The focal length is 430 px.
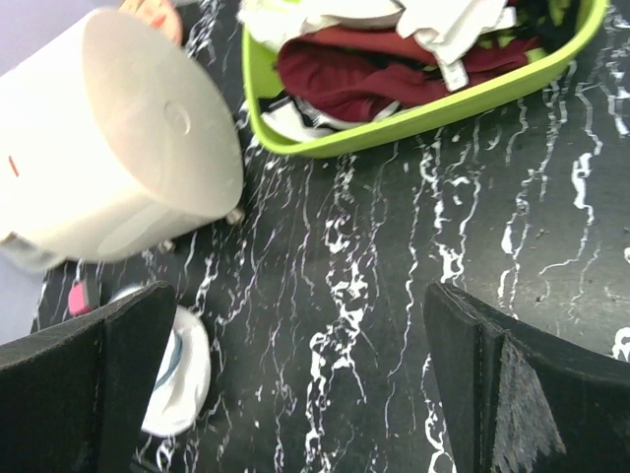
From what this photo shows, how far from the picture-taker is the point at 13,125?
1.313 feet

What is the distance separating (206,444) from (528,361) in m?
0.530

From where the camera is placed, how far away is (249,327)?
52.6 centimetres

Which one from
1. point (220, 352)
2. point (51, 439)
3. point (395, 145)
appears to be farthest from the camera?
point (220, 352)

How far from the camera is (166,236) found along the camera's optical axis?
1.615 ft

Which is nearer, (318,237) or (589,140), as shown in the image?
(589,140)

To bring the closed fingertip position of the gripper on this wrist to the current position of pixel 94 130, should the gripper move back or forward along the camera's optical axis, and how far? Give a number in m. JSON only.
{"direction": "forward", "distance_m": 0.214}

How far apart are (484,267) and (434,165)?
0.395 ft

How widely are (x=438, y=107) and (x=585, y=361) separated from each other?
1.108 ft

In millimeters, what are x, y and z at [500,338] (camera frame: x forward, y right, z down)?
(91, 40, 22)

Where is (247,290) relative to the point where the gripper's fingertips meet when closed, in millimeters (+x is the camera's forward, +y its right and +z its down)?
(390, -79, 49)

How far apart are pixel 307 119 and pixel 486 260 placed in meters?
0.239

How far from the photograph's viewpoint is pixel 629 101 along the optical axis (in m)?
0.376

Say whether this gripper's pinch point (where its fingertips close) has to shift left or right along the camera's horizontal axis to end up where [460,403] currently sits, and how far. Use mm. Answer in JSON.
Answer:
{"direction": "right", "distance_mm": 45}

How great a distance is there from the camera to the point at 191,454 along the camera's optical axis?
530 mm

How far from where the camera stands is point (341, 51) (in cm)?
46.2

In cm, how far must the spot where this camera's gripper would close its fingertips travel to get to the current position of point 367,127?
29.2

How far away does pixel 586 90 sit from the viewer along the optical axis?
395 millimetres

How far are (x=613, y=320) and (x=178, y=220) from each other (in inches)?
16.37

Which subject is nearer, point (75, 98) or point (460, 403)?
point (460, 403)

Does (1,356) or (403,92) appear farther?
(403,92)

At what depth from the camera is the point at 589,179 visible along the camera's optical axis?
1.241ft

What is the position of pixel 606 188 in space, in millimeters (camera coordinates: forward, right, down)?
(370, 258, -42)

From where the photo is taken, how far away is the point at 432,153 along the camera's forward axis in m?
0.457

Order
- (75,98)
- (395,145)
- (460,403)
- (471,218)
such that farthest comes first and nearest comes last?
(395,145) → (471,218) → (75,98) → (460,403)

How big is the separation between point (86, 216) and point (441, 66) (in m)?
0.381

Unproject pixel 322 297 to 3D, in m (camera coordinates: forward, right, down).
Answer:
(0.486, 0.009, 0.069)
